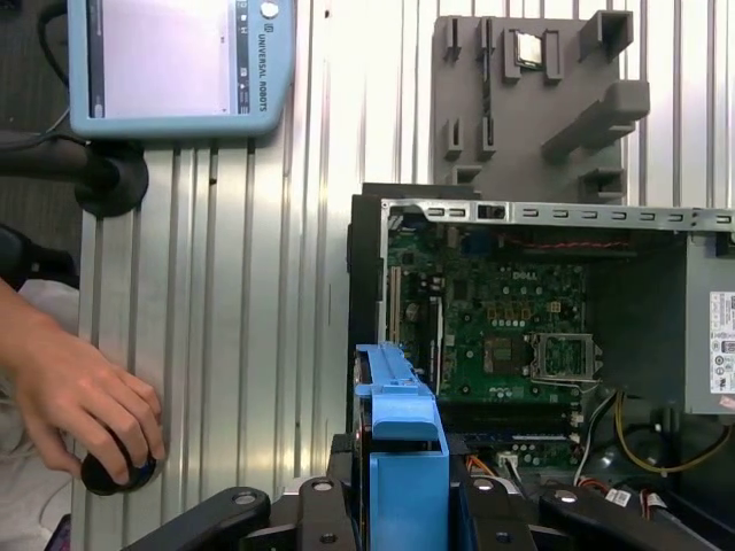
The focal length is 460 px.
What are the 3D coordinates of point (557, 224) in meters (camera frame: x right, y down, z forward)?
(0.138, -0.040, 0.326)

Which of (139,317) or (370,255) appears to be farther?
(139,317)

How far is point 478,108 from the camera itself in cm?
49.5

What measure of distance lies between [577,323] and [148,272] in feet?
1.509

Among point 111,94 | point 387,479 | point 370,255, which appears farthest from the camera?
point 111,94

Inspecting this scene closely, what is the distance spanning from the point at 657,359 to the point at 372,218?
0.266 m

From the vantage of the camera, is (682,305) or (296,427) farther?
(296,427)

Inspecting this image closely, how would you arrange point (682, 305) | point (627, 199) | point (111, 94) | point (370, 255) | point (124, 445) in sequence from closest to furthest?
1. point (370, 255)
2. point (682, 305)
3. point (124, 445)
4. point (111, 94)
5. point (627, 199)

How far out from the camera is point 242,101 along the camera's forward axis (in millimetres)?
464

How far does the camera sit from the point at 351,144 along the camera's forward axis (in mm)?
500

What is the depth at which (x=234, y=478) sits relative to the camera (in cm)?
48.4

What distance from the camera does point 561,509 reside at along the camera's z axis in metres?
0.104

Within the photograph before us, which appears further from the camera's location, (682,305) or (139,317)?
(139,317)

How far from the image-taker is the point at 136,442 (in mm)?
422

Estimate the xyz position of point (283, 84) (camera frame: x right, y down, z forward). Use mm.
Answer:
(-83, -199, 461)

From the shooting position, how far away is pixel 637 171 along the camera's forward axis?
51.0cm

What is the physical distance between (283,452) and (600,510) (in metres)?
0.430

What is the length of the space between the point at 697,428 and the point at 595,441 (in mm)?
95

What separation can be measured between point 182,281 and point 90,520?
27.1cm

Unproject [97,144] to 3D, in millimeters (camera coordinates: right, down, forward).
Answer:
(-283, -145, 477)

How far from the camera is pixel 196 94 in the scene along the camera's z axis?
464 mm

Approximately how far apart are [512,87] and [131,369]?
20.30 inches

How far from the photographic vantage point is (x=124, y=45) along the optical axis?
46.5 cm
